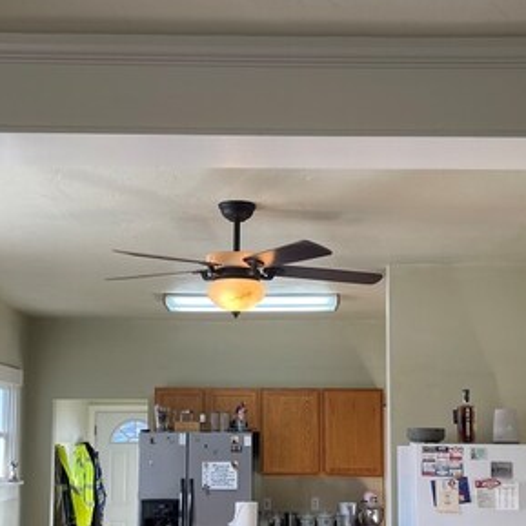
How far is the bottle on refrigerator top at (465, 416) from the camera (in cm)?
411.3
